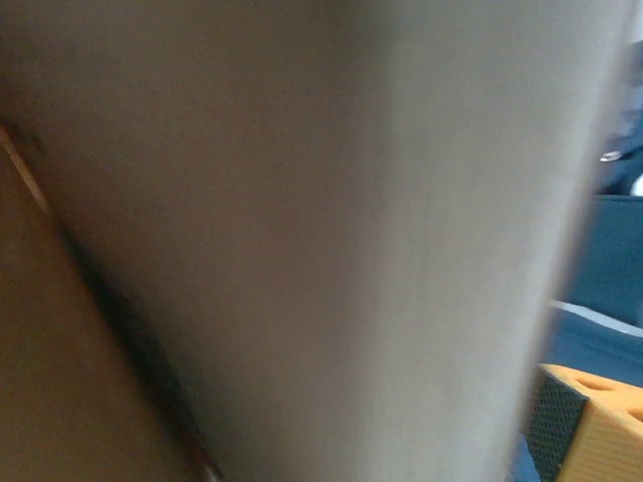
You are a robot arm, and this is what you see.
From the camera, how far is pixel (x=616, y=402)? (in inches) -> The depth is 2.8 inches.
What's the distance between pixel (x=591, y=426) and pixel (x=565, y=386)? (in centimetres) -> My estimate is 0.9 centimetres.
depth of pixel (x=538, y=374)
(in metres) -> I'd estimate 0.087 metres.
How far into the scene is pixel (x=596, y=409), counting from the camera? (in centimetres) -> It's roughly 6.9 centimetres from the lens.
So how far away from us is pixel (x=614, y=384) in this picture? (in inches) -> It's 3.1 inches away.
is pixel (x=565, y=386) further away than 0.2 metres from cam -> no
